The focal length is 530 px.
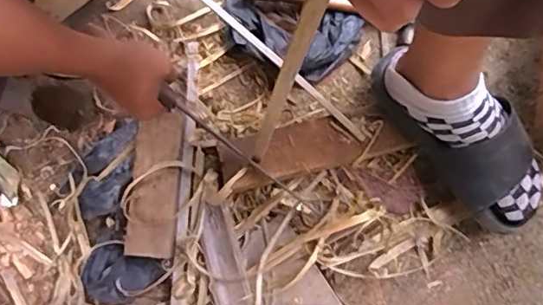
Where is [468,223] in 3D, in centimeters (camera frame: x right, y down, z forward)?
(25.6, 9.2, 69.5)

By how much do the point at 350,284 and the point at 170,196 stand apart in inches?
10.11

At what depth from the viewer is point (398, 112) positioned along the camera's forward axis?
0.671m

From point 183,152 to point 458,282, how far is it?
1.281 feet

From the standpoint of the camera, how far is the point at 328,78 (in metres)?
0.744

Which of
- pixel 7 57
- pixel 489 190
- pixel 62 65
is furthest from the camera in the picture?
pixel 489 190

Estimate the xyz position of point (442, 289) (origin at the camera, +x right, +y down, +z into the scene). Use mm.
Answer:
(220, 176, 688)

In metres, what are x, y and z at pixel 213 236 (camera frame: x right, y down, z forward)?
(-0.072, 0.104, 0.660)

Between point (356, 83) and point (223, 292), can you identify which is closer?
point (223, 292)

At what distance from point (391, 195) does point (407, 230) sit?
51 mm

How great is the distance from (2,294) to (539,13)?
2.224ft

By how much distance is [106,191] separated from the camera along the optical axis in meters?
0.699

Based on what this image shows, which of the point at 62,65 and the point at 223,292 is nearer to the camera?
the point at 62,65

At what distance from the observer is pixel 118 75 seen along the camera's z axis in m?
0.538

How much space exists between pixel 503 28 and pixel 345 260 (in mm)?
350

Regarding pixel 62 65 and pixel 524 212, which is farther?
pixel 524 212

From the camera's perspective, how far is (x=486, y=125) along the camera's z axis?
0.599 metres

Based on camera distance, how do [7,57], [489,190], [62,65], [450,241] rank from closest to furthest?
1. [7,57]
2. [62,65]
3. [489,190]
4. [450,241]

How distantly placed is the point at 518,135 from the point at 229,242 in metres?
0.373

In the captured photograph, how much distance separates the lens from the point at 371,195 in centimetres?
69.9

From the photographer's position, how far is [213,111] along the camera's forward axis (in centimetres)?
72.0

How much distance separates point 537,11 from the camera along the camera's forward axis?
1.317 ft

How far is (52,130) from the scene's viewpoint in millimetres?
725
